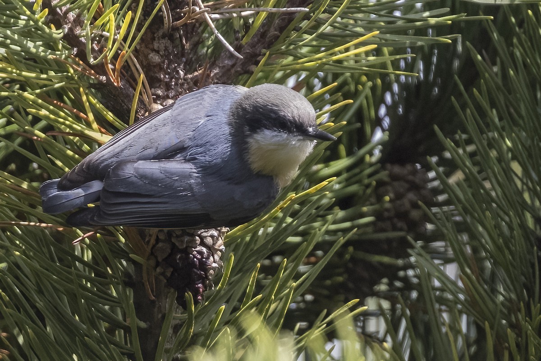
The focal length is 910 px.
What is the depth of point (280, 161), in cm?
32.9
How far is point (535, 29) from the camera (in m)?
0.312
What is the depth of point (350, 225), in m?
0.339
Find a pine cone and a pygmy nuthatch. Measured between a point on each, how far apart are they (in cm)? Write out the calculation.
Pine cone: pixel (189, 260), depth: about 29.0 cm
Pygmy nuthatch: pixel (193, 162), depth: about 30.7 cm
Gap across the image: about 3.2 cm
Depth gap = 30.7 - 29.0 = 1.7 cm
Distance = sqrt(gap across the image^2 + depth gap^2) = sqrt(3.2^2 + 1.7^2) = 3.6 cm
